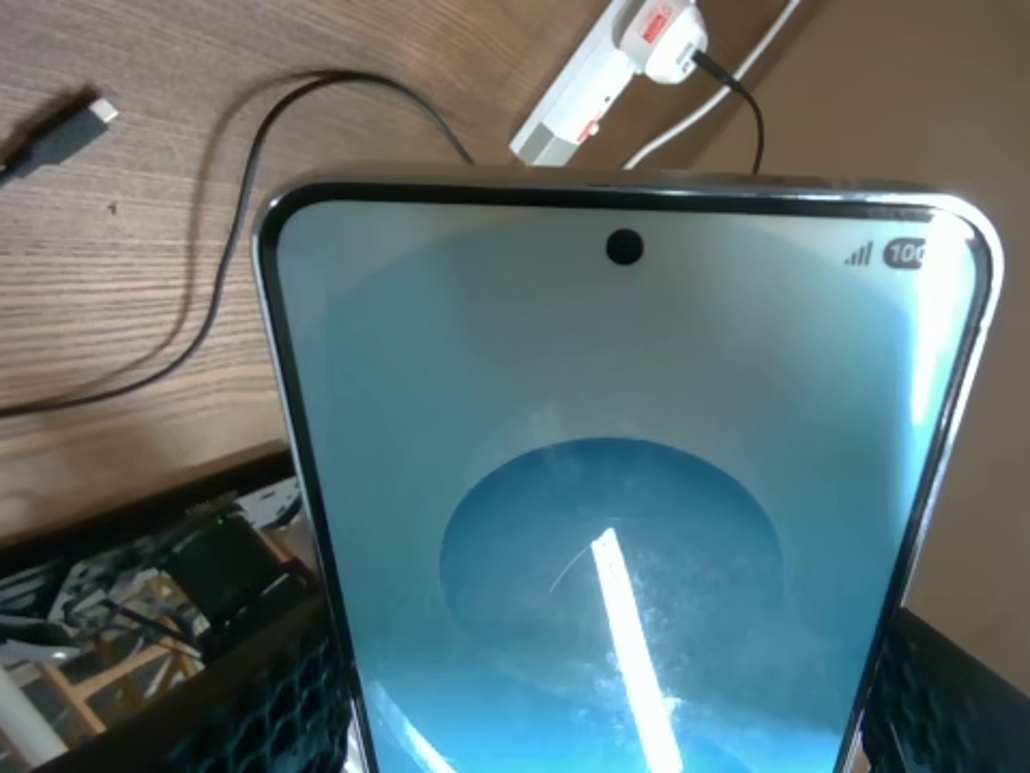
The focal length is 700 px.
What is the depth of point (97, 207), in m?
0.278
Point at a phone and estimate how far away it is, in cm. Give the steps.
Location: (625, 376)
Edge pixels: (299, 473), (940, 473)
Size in the image = 940 - 299 = 641 px
Real size ≈ 7.3 cm
Depth = focal length * real size / size in the image = 700 * 7.3 / 641 = 8.0 cm
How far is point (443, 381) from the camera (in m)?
0.074
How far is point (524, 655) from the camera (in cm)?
9.2
